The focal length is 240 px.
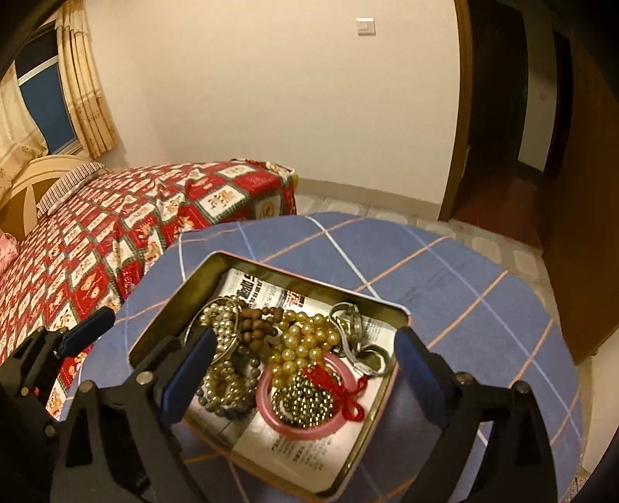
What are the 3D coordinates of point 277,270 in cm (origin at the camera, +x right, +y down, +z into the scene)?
(-2.1, 0.6, 20.5)

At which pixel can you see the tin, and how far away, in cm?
[269,271], 21.3 cm

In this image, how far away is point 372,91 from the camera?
89.3cm

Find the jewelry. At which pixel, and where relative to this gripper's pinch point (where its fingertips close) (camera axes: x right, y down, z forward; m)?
[293,360], offset (-0.008, 0.038, 0.044)

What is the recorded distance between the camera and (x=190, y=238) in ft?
1.012

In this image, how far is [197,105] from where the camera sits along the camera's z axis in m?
1.343

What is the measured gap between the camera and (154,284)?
0.858 feet

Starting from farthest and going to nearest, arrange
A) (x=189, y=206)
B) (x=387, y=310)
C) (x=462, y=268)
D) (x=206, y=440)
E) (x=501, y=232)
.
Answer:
1. (x=501, y=232)
2. (x=189, y=206)
3. (x=462, y=268)
4. (x=387, y=310)
5. (x=206, y=440)

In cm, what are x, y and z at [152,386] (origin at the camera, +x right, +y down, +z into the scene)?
(-5.2, 4.2, 6.2)

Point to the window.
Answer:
[46,105]

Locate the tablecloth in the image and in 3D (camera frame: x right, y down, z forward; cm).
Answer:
[464, 279], at (17.6, 1.6, 21.2)

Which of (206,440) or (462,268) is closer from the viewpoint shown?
(206,440)

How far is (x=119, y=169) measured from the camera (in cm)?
155.9

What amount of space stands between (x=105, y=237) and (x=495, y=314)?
67.0cm

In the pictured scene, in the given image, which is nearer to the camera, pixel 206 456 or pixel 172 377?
pixel 172 377

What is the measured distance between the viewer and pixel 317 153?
130.2cm

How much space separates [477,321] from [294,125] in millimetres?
1372

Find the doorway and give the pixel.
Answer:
(499, 116)

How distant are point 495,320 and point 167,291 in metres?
0.364

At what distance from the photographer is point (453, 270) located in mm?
222

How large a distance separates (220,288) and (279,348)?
0.109 meters

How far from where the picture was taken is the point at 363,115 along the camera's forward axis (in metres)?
1.009
